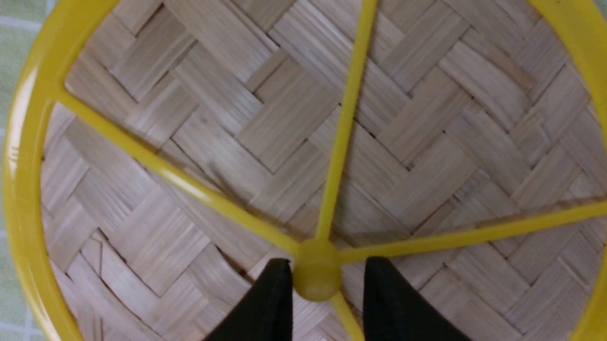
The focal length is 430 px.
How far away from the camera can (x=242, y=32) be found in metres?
0.134

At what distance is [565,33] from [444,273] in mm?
85

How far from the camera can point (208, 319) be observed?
15.5cm

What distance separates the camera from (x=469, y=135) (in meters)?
0.137

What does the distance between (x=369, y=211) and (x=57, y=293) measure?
12.1 centimetres

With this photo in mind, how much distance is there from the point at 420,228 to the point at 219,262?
0.229ft

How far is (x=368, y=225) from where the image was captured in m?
0.143

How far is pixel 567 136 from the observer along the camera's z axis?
14.0 centimetres

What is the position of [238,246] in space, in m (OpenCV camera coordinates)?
(-0.026, 0.024, 0.148)

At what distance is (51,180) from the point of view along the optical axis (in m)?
0.150

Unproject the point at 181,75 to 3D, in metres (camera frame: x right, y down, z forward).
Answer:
(-0.042, -0.033, 0.138)

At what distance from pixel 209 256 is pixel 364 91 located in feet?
0.253

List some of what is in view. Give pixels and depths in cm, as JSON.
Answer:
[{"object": "lid", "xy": [284, 141], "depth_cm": 14.0}]

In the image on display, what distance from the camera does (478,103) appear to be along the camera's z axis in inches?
5.35

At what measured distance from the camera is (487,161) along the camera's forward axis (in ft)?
0.458
